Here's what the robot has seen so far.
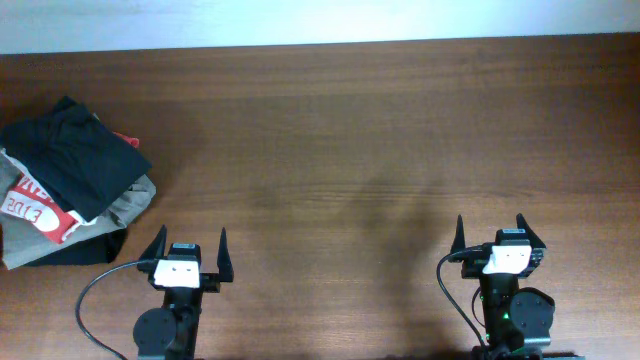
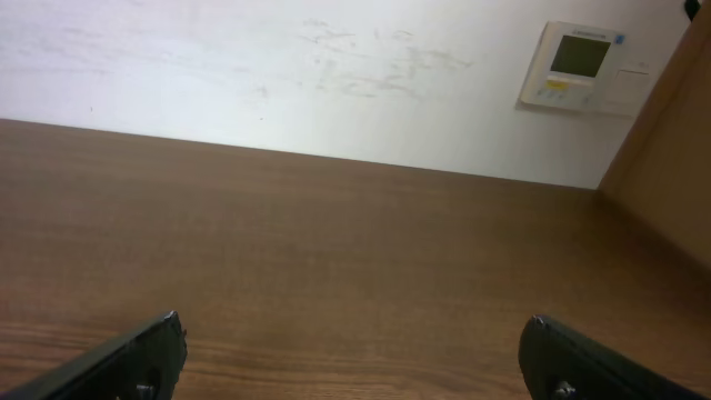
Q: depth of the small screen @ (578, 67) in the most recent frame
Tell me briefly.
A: Somewhere near 589mm.
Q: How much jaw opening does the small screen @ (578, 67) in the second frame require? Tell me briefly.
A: Something like 57mm.
